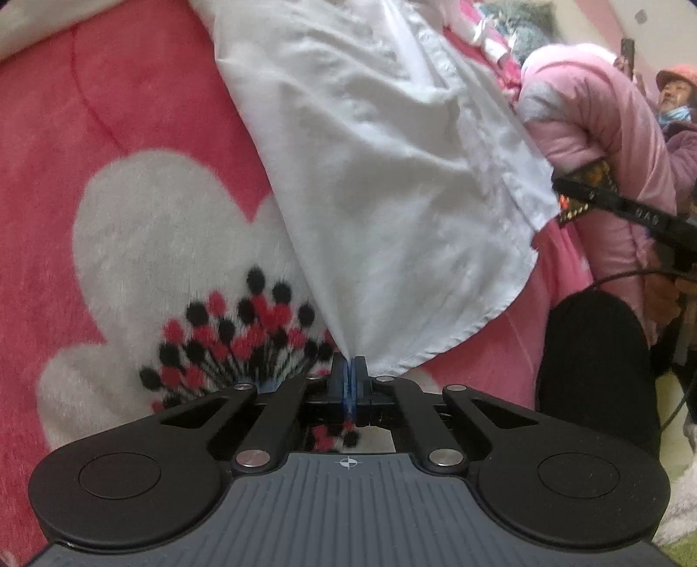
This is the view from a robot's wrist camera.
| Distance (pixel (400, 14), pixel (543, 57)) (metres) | 0.363 |
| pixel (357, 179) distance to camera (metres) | 0.179 |
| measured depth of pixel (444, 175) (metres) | 0.222 |
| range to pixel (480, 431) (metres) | 0.068 |
